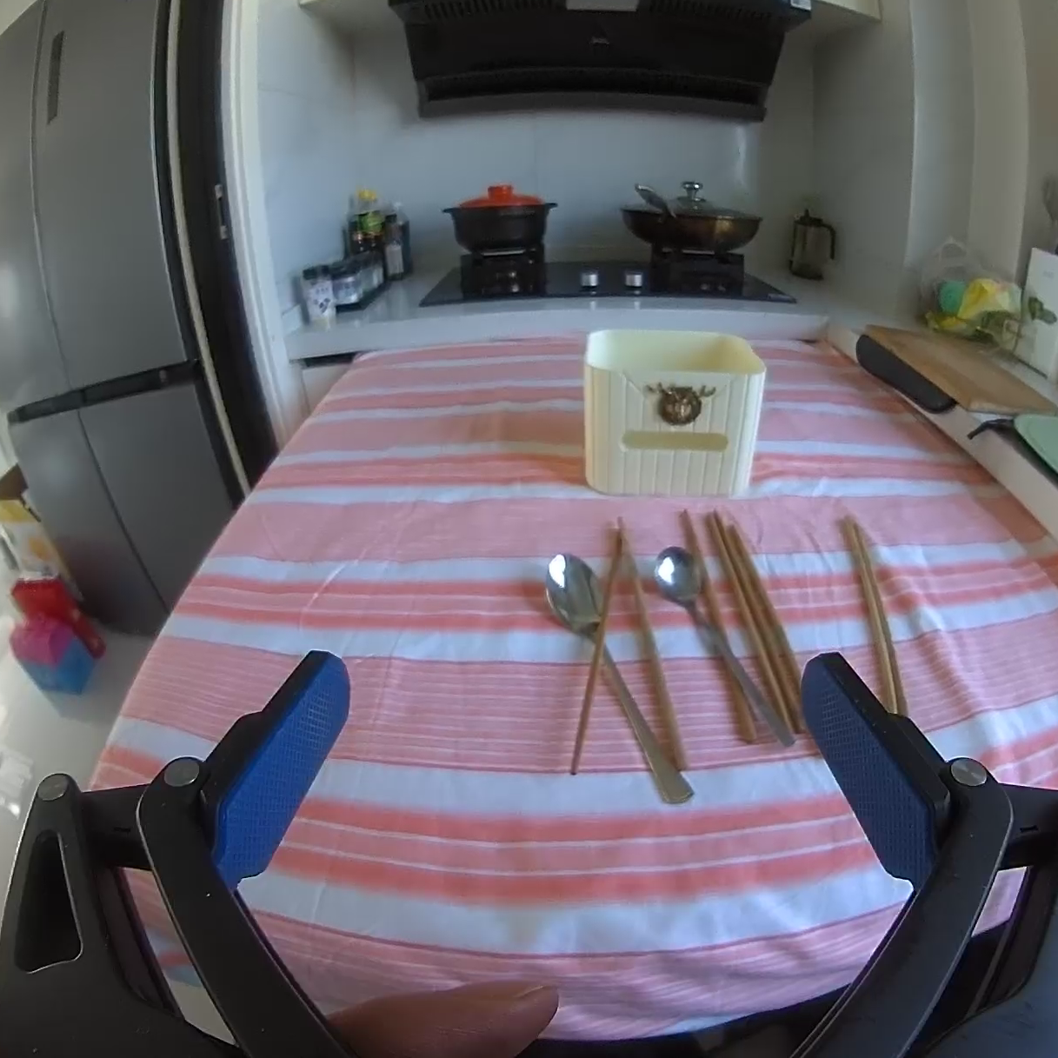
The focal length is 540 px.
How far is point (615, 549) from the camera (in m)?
0.44
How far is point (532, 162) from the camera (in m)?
1.21
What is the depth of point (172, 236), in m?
0.67
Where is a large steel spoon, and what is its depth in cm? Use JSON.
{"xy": [570, 585], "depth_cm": 37.8}
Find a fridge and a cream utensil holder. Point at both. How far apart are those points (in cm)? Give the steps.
Fridge: at (145, 415), depth ≈ 85.6 cm
Cream utensil holder: at (672, 404), depth ≈ 45.1 cm
Difference in the image plane ≈ 99.2 cm
Depth difference = 85.6 − 45.1 = 40.5 cm
Total distance = √(difference in the image plane² + depth difference²) = √(99.2² + 40.5²) = 107.1 cm
